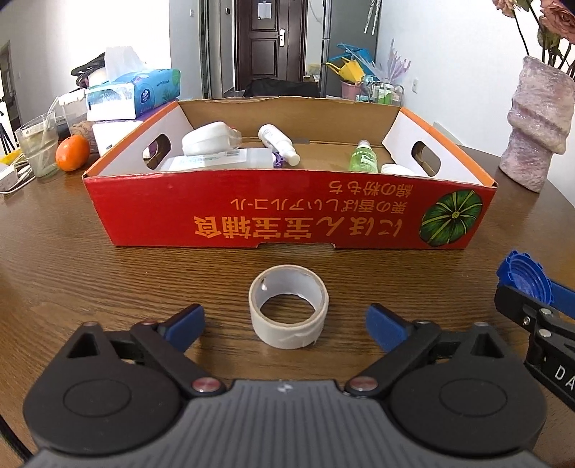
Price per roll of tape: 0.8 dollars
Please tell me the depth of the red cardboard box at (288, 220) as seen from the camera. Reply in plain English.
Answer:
18.5 centimetres or so.
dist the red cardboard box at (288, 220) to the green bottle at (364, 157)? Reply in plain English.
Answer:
~13.7 centimetres
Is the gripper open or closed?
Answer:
Open
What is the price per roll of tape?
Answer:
0.8 dollars
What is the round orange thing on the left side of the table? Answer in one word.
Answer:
Orange
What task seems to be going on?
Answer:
Picking up a white ring
